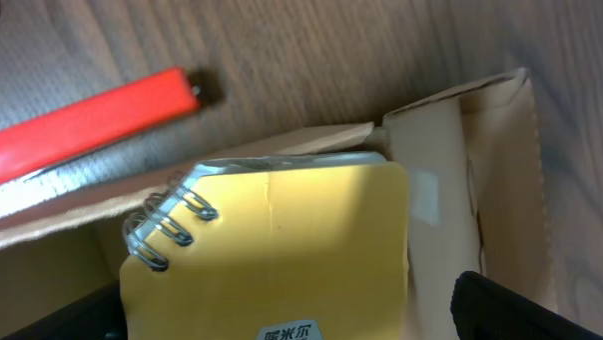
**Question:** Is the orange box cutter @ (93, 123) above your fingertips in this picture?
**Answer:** yes

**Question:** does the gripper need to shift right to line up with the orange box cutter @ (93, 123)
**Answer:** no

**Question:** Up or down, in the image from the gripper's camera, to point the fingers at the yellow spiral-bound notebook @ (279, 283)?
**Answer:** up

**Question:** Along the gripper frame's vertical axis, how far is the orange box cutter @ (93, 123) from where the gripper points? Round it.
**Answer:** up 3 cm

